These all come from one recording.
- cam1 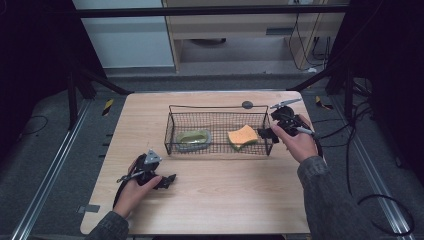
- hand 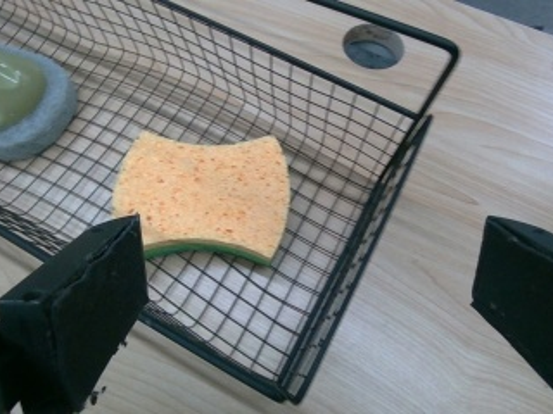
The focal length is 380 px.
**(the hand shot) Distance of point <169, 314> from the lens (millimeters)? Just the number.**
211

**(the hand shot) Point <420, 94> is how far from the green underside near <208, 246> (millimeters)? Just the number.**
195

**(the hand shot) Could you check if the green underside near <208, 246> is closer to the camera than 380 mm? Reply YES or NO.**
YES

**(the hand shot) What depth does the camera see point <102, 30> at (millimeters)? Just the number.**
299

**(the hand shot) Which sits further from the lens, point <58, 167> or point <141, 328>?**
point <58, 167>

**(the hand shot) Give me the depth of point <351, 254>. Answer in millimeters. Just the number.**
220

